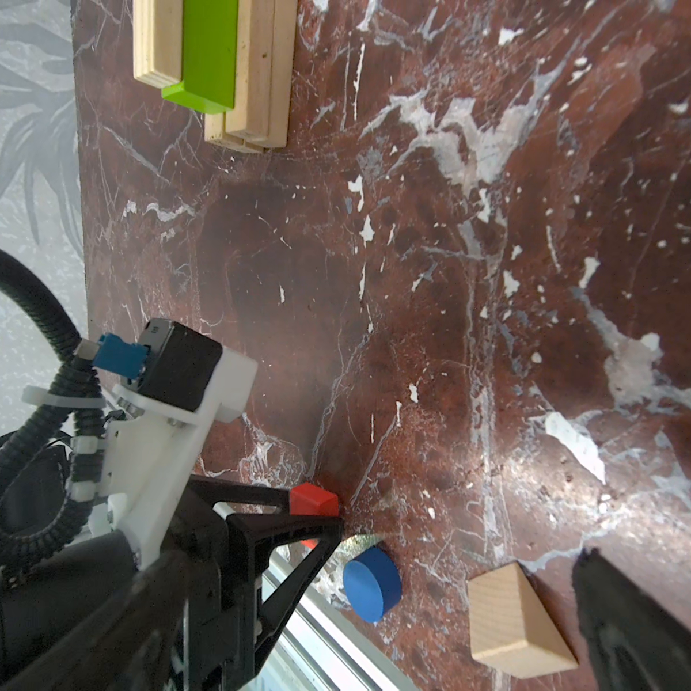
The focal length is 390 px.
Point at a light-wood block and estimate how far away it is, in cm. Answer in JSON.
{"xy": [518, 644], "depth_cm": 14.4}
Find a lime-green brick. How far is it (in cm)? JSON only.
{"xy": [203, 92], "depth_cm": 21.2}
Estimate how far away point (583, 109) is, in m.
0.13
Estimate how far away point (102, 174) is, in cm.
49.7
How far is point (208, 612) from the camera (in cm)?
15.1
